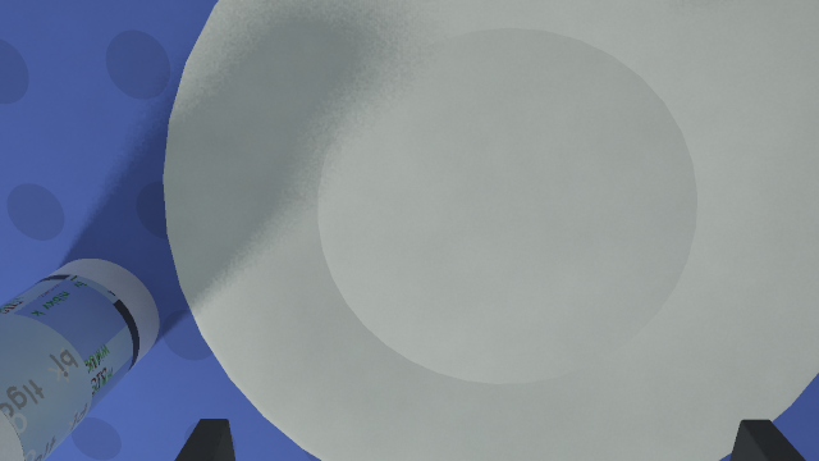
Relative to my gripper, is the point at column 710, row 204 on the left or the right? right
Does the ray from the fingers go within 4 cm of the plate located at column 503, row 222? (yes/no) yes
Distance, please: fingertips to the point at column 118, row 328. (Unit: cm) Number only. 15.1
